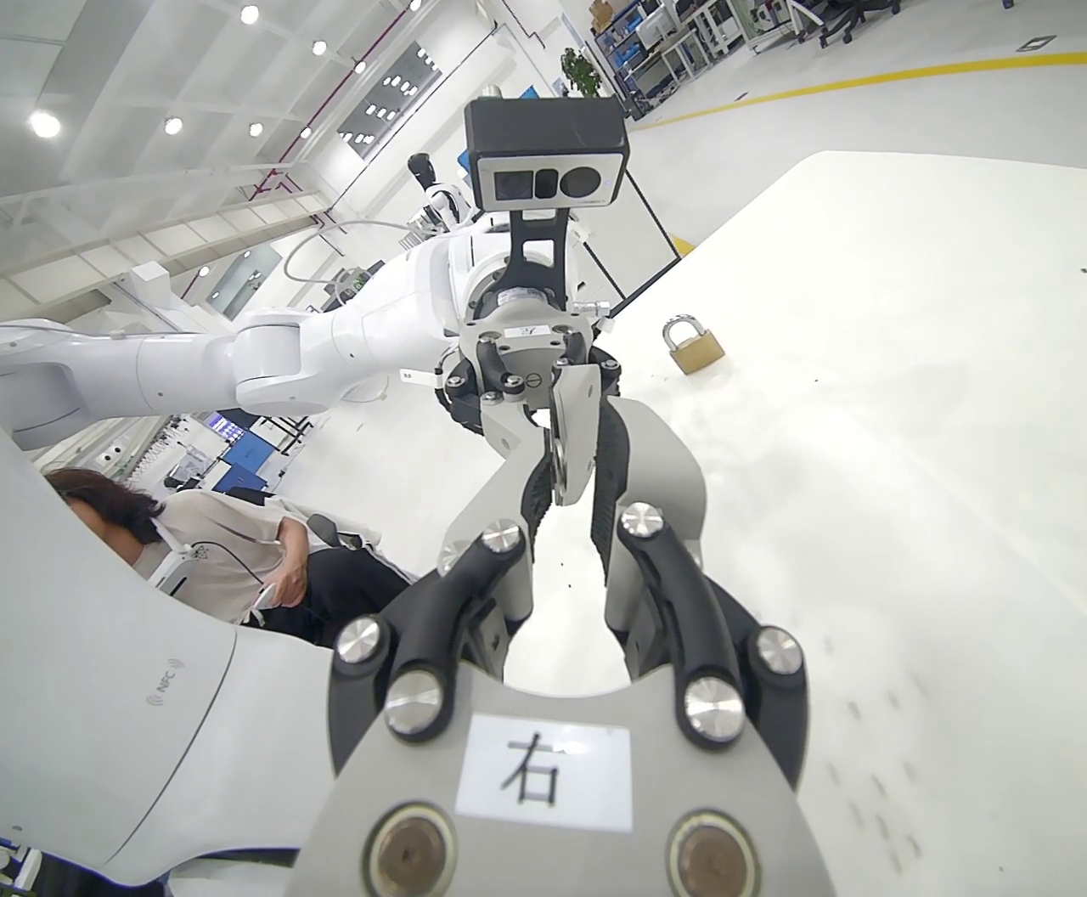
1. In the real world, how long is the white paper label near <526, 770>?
0.023 m
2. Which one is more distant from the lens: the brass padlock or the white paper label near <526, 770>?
The brass padlock
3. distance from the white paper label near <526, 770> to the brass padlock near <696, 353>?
0.403 m
